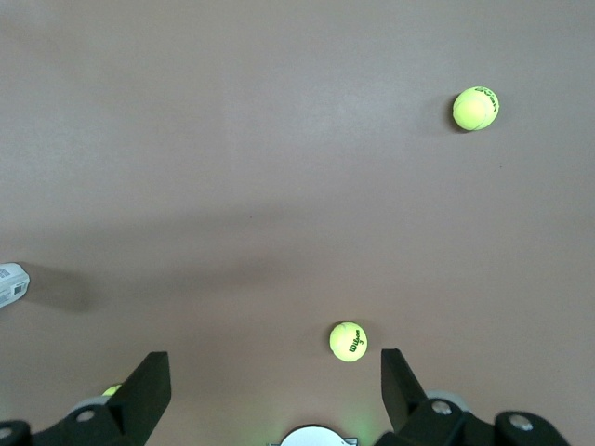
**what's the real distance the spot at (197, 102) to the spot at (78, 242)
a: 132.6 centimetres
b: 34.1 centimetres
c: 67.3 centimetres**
b

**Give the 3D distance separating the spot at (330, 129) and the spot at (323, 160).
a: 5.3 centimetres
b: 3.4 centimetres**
a

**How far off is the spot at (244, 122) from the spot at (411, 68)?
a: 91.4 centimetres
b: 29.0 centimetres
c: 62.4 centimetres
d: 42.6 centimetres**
b

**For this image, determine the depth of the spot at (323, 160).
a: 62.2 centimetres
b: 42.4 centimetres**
a

